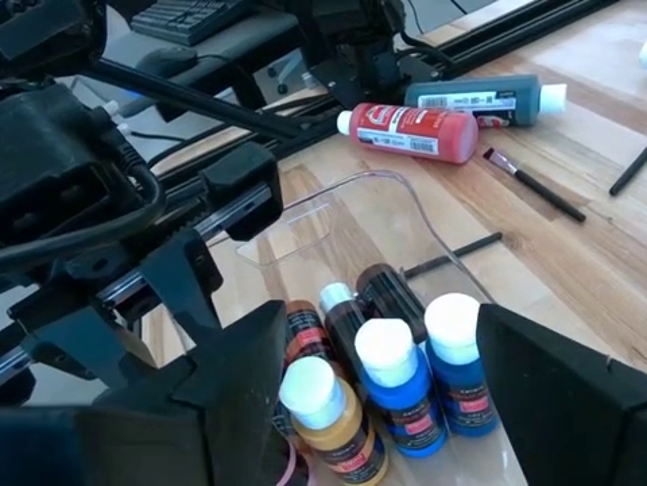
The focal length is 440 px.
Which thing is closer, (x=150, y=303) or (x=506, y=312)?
(x=506, y=312)

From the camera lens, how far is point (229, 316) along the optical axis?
0.395m

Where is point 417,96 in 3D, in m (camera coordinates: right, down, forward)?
(0.103, -0.161, 0.478)

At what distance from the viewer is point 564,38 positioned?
0.554 metres

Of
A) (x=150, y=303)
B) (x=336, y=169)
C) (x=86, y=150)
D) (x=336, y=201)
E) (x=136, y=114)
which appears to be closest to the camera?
(x=86, y=150)

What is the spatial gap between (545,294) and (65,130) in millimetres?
298

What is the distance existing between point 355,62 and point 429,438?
0.465 m

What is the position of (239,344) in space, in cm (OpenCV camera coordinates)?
(-1.5, 1.8, 7.9)

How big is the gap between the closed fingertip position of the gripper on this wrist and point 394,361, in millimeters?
91

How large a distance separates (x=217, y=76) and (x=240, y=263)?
1.456 feet

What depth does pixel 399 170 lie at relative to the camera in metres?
0.466

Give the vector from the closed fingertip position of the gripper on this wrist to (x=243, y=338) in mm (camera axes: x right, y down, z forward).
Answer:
(-30, -1, -25)

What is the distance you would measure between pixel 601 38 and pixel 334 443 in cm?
58.1

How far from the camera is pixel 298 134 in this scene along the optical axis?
1.818 ft

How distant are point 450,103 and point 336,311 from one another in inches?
10.75

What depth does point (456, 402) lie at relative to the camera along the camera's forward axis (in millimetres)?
223

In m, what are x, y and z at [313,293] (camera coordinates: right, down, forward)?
(-0.008, 0.044, 0.379)

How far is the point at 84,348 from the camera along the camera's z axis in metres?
0.173

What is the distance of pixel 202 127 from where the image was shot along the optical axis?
73.1 centimetres

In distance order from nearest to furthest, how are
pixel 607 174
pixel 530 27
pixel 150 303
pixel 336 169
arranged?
pixel 150 303, pixel 607 174, pixel 336 169, pixel 530 27

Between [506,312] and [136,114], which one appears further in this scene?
[136,114]

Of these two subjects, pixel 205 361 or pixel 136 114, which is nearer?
pixel 205 361

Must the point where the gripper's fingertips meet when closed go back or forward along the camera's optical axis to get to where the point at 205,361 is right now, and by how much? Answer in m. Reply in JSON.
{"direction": "back", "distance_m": 0.035}

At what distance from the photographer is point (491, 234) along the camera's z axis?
358 mm

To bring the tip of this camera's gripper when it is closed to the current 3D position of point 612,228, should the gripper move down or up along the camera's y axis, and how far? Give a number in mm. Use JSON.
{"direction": "up", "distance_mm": 30}

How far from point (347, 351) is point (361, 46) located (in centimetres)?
39.2

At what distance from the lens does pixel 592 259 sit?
1.021ft
